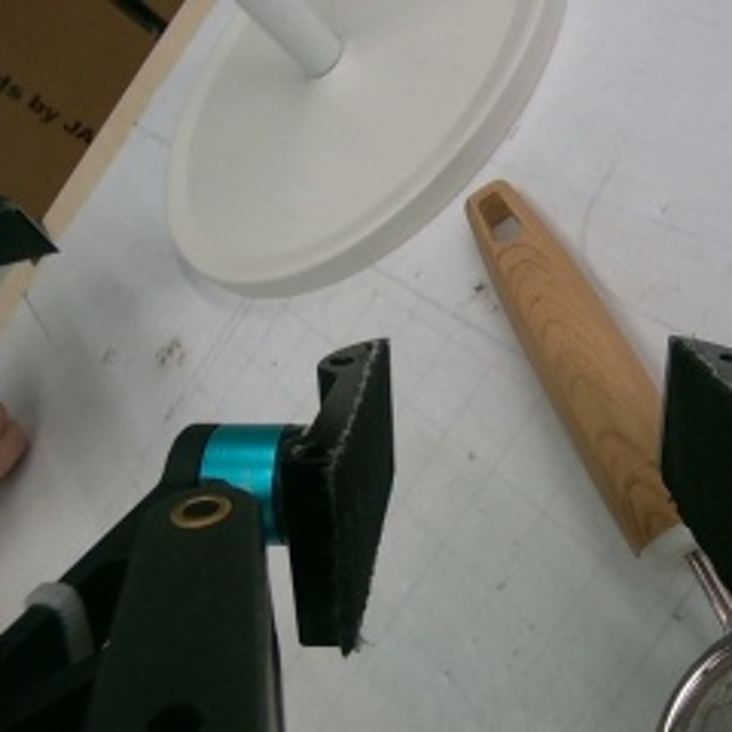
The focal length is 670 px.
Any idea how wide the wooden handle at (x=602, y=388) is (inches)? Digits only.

0.9

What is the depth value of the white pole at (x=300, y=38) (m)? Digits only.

0.263

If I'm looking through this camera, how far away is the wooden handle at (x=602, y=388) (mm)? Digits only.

159

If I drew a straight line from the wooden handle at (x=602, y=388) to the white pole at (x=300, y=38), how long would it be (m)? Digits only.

0.197

